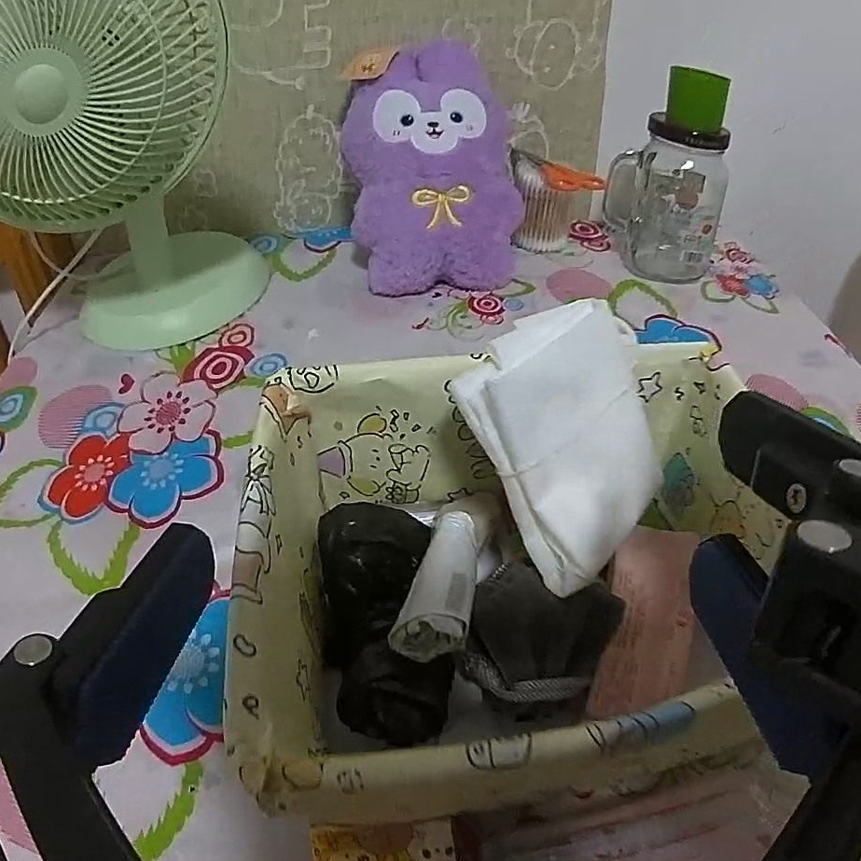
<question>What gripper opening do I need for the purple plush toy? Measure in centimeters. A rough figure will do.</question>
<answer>12</answer>
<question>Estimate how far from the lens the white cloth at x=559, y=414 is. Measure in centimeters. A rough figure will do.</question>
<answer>19</answer>
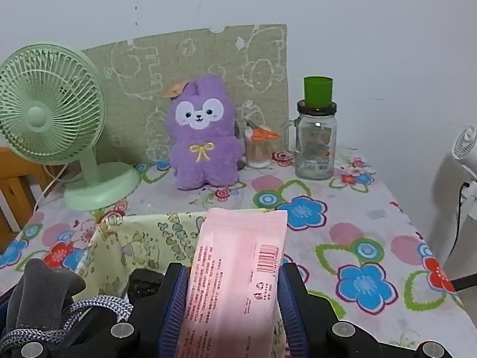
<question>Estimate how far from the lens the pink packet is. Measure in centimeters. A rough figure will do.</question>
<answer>11</answer>
